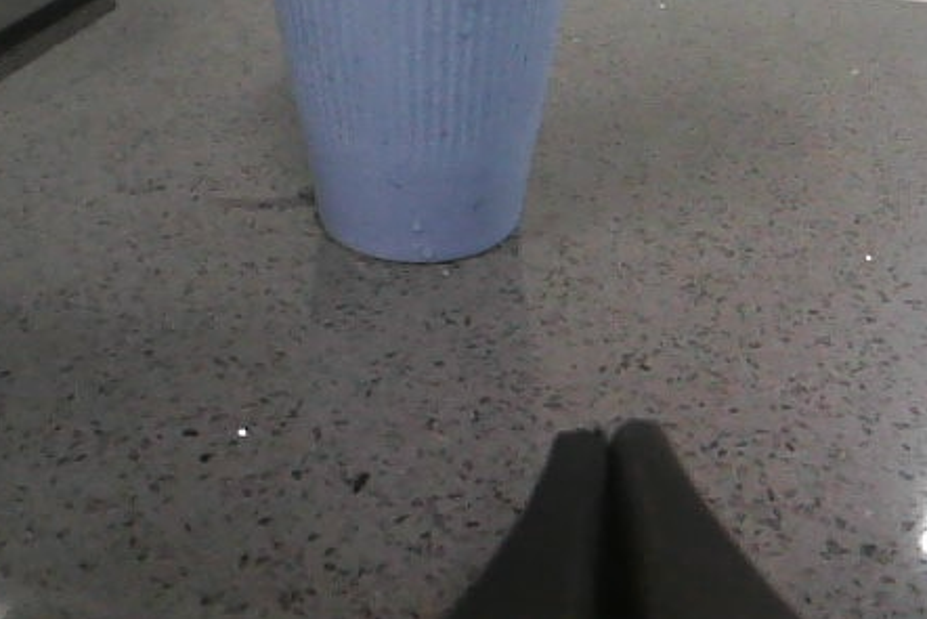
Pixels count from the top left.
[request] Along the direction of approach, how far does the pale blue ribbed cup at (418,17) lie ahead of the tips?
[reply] Along where the gripper points, the separation between its tips and the pale blue ribbed cup at (418,17) is 13.6 centimetres.
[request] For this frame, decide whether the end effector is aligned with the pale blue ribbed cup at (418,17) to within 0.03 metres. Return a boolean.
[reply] False
